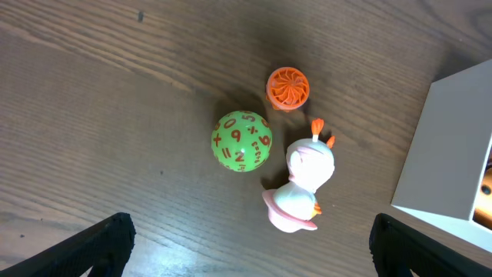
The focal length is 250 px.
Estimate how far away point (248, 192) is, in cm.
30.1
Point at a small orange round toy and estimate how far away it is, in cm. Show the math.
Position in the image: (287, 85)
Opposite edges: (274, 71), (299, 106)
Apparent size = √((299 - 274)² + (106 - 71)²) = 43 px
True size ≈ 5.0 cm
Depth = focal length · true size / apparent size = 250 · 5.0 / 43 = 29.1 cm
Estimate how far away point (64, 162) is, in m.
0.28
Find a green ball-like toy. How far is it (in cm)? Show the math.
Position in the image: (241, 134)
Opposite edges: (211, 141), (271, 141)
Apparent size = 271 - 211 = 60 px
True size ≈ 6.1 cm
Depth = focal length · true size / apparent size = 250 · 6.1 / 60 = 25.4 cm
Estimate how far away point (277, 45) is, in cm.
32.9
